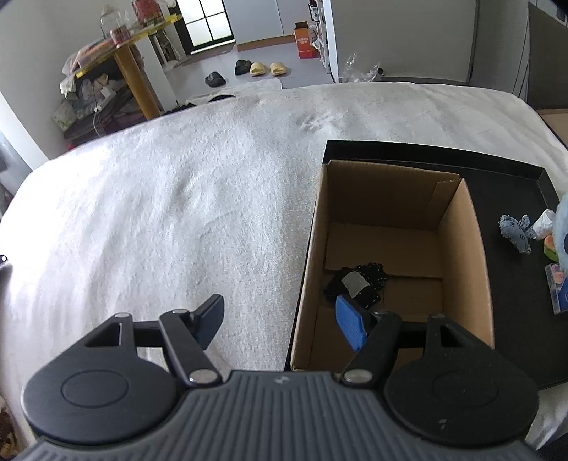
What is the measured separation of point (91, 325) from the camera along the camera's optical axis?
0.996 ft

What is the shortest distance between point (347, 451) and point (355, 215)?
0.28 metres

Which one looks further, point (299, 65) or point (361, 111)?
point (299, 65)

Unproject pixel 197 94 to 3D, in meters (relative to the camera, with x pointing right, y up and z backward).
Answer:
(-0.598, 1.021, -1.641)

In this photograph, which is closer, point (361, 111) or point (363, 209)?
point (363, 209)

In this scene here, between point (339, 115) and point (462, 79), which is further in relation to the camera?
point (462, 79)

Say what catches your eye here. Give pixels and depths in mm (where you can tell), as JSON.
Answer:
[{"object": "cardboard box", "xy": [461, 248], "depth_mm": 207}, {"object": "white blanket", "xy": [170, 212], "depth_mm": 402}, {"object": "black tray", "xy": [511, 283]}]

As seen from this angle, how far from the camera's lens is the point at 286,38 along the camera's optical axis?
76.66 inches

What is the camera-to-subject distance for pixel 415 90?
1.580 feet

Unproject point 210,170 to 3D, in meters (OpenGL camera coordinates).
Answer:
(-0.124, 0.115, -0.444)

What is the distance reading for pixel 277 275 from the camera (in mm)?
299

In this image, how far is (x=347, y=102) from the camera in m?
0.49

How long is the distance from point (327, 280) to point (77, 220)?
0.54 meters

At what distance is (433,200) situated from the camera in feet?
0.82

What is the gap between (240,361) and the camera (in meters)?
0.26

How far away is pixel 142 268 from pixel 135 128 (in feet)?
1.55

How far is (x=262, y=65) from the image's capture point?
159.3cm

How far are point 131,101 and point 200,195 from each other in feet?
3.89
